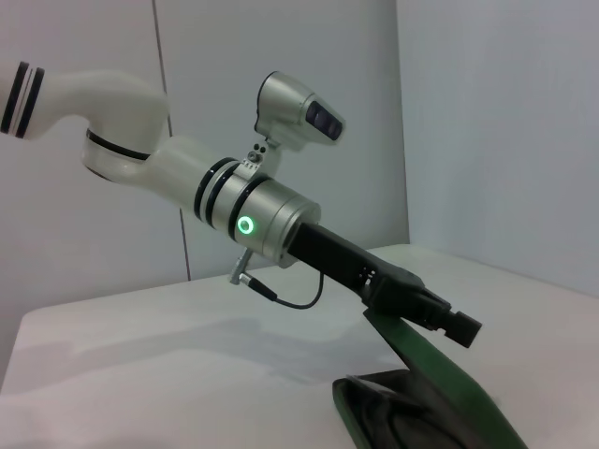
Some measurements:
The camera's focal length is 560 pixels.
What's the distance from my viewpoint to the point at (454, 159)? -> 84.2 centimetres
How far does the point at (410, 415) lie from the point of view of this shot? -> 41.7 centimetres
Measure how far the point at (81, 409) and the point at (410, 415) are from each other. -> 27.6 centimetres
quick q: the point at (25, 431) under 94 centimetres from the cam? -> yes
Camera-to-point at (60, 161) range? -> 76.8 centimetres
